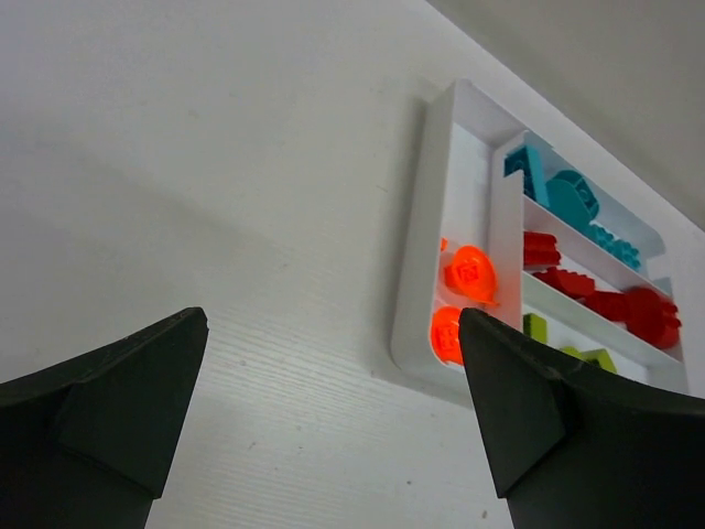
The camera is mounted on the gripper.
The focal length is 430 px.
What distance separates pixel (x=112, y=366) from the camera? (in mm) Tell me briefly. Pixel (x=112, y=366) sits about 91 mm away.
How far into the scene is pixel (x=600, y=24), counting from the camera? (in mm) Tell me briefly. It's roughly 483 mm from the lens.
Where along the depth axis is pixel (x=207, y=226), counting from the camera? (in mm) Tell me briefly. Depth: 262 mm.
